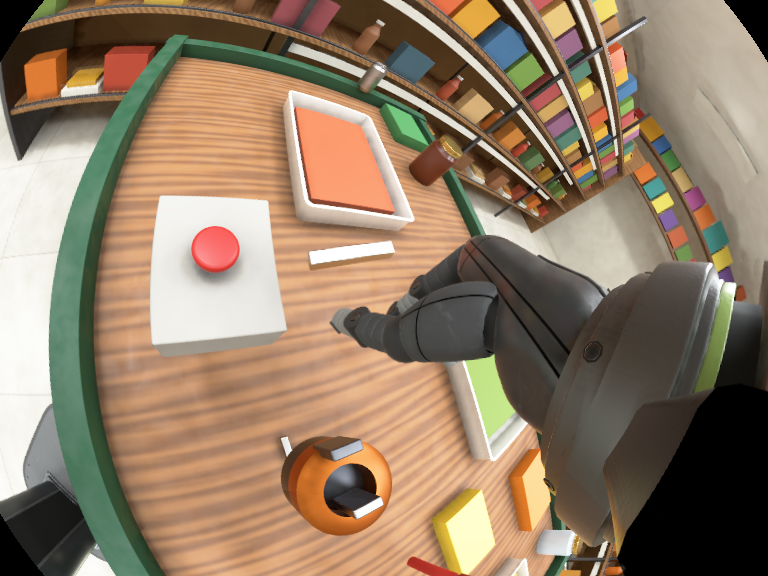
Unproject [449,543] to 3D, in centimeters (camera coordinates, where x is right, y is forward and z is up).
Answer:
(12.3, 33.1, -48.1)

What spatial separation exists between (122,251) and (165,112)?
35.3cm

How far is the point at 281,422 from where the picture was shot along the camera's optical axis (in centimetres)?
31.8

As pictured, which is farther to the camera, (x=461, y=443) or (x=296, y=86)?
(x=296, y=86)

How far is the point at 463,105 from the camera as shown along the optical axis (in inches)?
59.59

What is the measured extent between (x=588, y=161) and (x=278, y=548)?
4093 mm

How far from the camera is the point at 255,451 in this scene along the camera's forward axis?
0.28m

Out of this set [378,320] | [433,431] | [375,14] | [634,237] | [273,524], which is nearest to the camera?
[378,320]

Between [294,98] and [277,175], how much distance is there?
0.940 ft

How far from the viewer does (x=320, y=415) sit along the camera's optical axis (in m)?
0.36

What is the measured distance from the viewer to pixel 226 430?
0.27 meters

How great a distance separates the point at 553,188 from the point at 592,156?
893 millimetres

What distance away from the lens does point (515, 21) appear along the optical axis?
1.05 meters

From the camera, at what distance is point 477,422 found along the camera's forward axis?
0.48 metres

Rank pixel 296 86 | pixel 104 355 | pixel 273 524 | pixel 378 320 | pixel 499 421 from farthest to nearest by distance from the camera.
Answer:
1. pixel 296 86
2. pixel 499 421
3. pixel 273 524
4. pixel 104 355
5. pixel 378 320

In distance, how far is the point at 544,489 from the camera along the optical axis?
0.54 m

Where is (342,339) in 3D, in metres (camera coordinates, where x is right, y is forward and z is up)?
(-0.068, 0.432, -0.085)

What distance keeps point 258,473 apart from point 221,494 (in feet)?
0.20

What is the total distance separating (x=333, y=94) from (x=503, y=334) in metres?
0.99

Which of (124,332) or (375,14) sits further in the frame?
(375,14)

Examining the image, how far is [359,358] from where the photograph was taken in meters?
0.44

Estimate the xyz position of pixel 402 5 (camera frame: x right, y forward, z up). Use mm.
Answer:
(86, 745, 1309)

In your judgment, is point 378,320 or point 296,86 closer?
point 378,320
